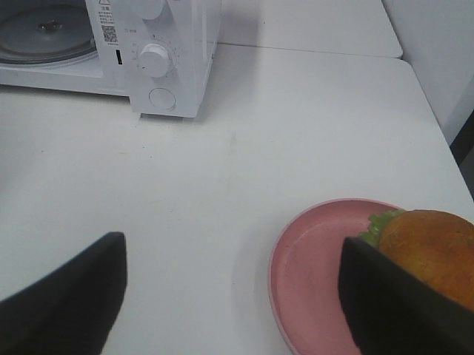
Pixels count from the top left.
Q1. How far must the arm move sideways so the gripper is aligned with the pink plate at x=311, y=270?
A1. Right 0.079 m.

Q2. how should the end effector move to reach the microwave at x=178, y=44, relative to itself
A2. Left 0.062 m, then up 0.048 m, then forward 0.361 m.

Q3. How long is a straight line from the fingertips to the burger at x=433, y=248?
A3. 0.230 m.

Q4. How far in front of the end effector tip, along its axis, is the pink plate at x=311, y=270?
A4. 0.211 m.

